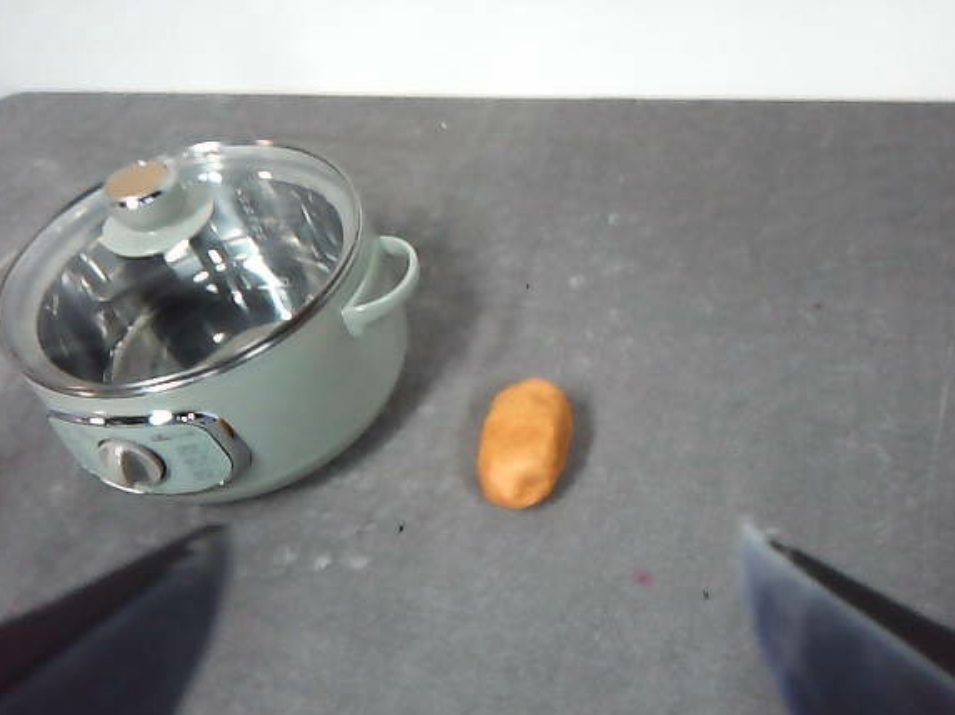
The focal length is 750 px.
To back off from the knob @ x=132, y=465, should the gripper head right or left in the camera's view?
right
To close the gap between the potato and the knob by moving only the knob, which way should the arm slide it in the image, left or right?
right
